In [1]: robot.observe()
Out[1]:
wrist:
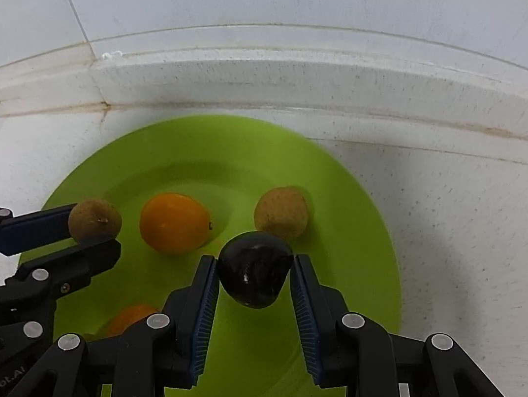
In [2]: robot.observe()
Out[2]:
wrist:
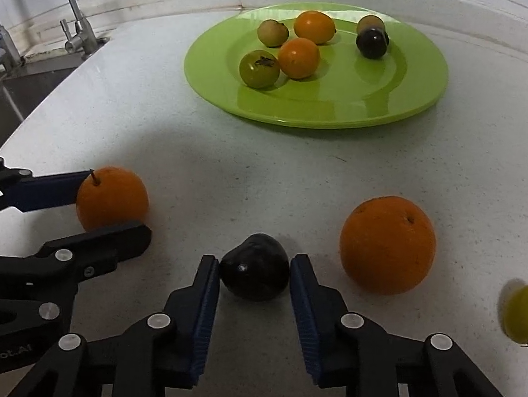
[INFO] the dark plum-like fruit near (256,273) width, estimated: 28 millimeters.
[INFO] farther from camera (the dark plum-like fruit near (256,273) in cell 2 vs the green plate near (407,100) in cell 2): The green plate.
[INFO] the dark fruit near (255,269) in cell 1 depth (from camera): 105 millimeters.
